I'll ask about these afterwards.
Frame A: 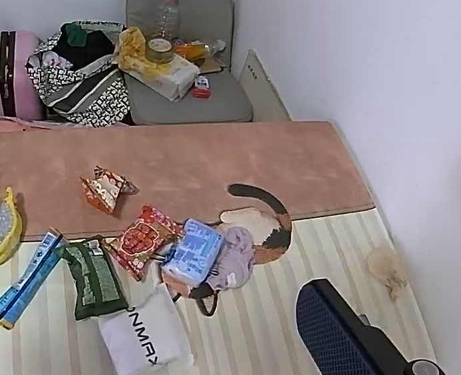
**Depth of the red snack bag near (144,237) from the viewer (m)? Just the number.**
0.651

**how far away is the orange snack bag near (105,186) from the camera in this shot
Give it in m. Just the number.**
0.661

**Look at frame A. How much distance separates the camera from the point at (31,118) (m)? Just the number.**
1.267

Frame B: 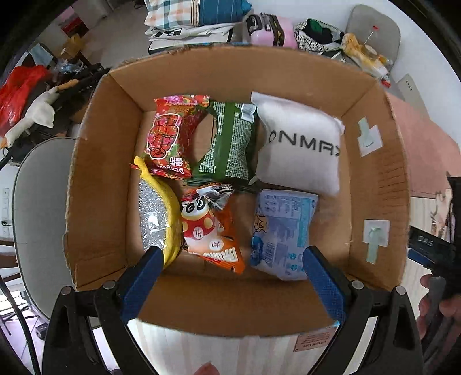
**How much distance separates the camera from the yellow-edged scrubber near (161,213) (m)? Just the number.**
0.190

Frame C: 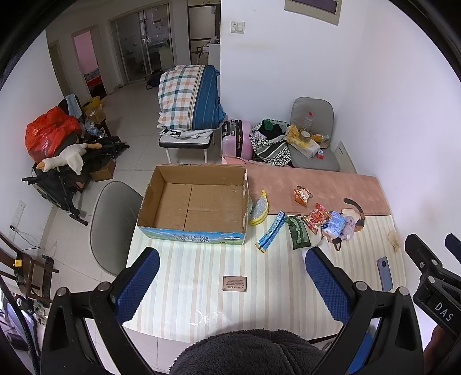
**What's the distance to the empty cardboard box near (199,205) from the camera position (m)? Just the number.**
0.671

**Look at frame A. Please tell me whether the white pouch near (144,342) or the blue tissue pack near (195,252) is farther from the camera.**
blue tissue pack

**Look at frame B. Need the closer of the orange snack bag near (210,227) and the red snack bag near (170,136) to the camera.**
orange snack bag

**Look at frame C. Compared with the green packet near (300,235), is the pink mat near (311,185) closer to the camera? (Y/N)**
N

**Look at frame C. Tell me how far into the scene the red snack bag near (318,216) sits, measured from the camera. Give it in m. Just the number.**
0.628

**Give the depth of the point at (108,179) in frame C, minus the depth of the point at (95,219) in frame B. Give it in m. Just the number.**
1.526

